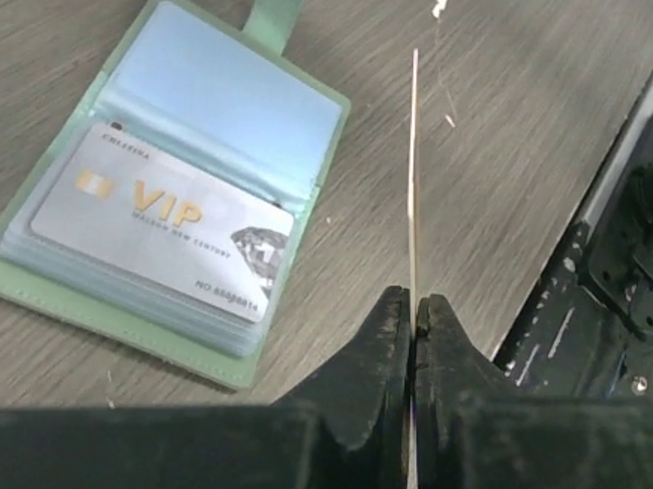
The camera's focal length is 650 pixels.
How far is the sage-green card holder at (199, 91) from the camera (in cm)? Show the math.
Real size ≈ 10.2 cm
Edges: (78, 104), (317, 197)
Size in pixels = √((317 − 78)² + (197 − 104)²) = 256 px
Depth = focal length × real size / size in pixels = 650 × 10.2 / 256 = 25.9 cm
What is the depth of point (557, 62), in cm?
46.4
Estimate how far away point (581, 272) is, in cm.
38.1
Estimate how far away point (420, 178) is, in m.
0.344
